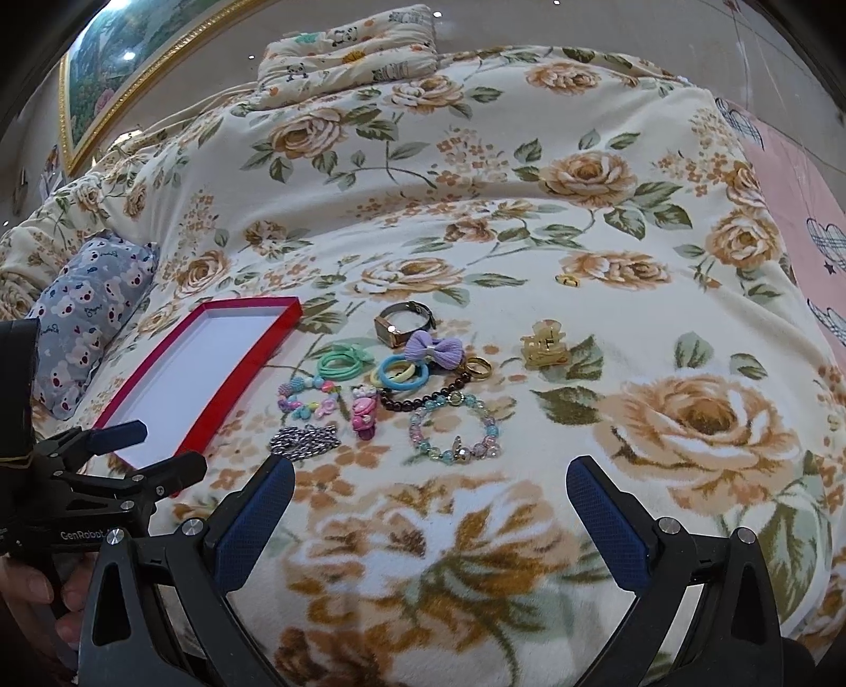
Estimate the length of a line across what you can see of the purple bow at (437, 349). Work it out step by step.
Actual size ≈ 5.1 cm
Edge pixels: (407, 342), (463, 356)
Size in pixels = √((463 − 407)² + (356 − 342)²) = 58 px
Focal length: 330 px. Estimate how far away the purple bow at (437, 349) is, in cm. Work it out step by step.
Depth = focal length × actual size / size in pixels = 330 × 5.1 / 58 = 29.0 cm
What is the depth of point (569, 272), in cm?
37.3
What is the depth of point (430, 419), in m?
0.238
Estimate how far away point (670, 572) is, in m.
0.047
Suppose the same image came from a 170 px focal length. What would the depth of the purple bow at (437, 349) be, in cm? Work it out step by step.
Depth = focal length × actual size / size in pixels = 170 × 5.1 / 58 = 14.9 cm
